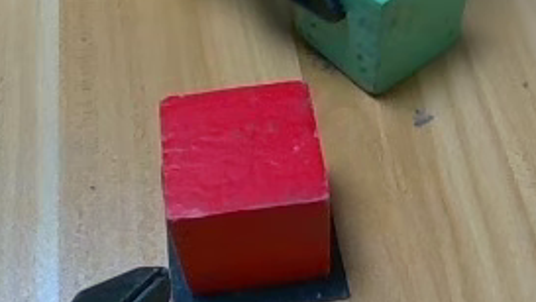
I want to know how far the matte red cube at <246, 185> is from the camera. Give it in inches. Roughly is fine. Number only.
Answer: 7
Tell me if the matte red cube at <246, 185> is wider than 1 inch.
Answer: Yes
